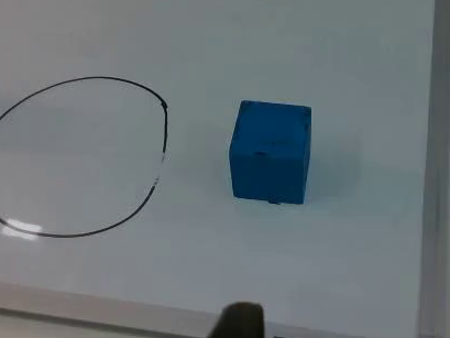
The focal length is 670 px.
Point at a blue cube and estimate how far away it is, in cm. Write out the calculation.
Position in the image: (270, 152)
Opposite edges: (264, 200), (274, 102)
Size in pixels = sqrt((274 - 264)^2 + (200 - 102)^2) = 99 px
True size: about 6.8 cm
Depth = focal length * true size / size in pixels = 670 * 6.8 / 99 = 46.0 cm
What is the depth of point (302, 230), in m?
0.454
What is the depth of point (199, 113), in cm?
52.7
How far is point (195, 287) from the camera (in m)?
0.427
